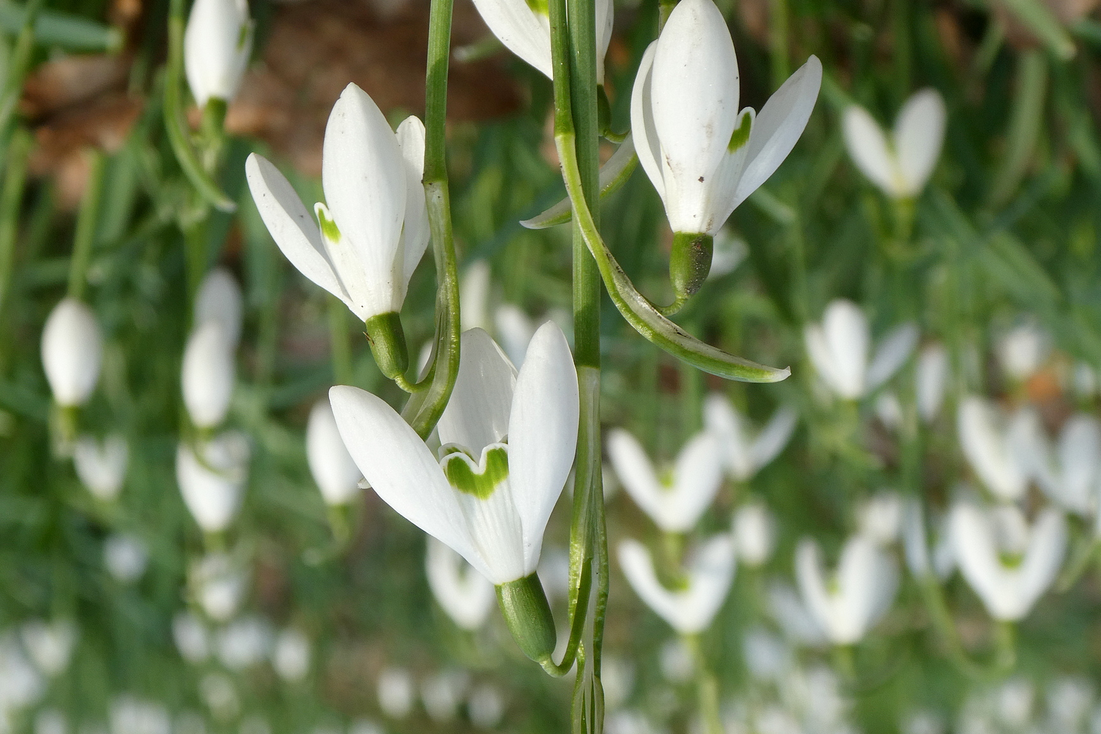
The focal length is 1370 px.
Q1. is the camera less than 14 centimetres away from the flower bud @ (72, 352)
[A] Yes [B] No
A1. [B]

Q2. is the camera less than 20 centimetres away from the white petal @ (541, 435)
[A] No [B] Yes
A2. [B]

Q3. is the camera less than 16 centimetres away from the green stem @ (86, 226)
[A] No [B] Yes
A3. [A]

Q4. is the camera less than 20 centimetres away from the blurred white flower @ (1007, 556)
[A] Yes [B] No
A4. [B]

Q5. is the camera less than 16 centimetres away from pixel (378, 68)
[A] No [B] Yes
A5. [A]

